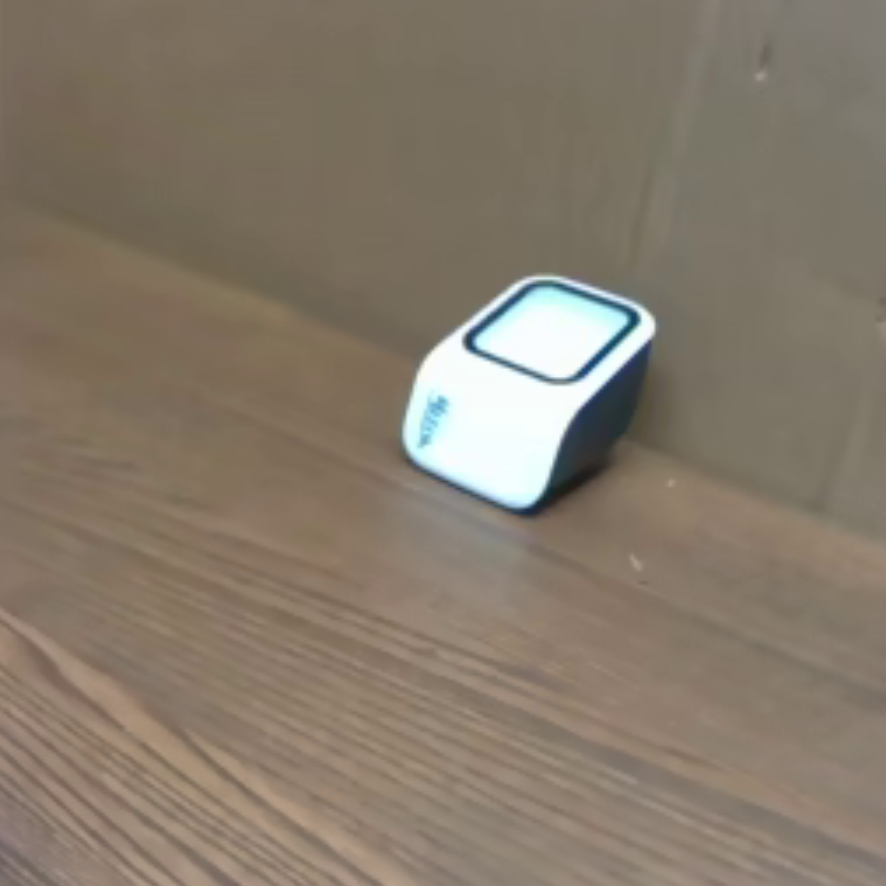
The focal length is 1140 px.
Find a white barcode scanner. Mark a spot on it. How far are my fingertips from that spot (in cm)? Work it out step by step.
Where the fingertips would meet: at (456, 864), depth ≈ 9.5 cm
White barcode scanner: at (527, 383), depth ≈ 56.8 cm
Ahead = object depth - fingertip depth = 56.8 - 9.5 = 47.3 cm
Right of the fingertips ≈ 3.4 cm
Down from the fingertips ≈ -6.7 cm
Total distance = √(ahead² + right² + down²) = √(47.3² + 3.4² + (-6.7)²) = 47.9 cm
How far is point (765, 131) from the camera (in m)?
0.603
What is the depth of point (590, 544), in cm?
56.0
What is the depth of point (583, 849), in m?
0.366
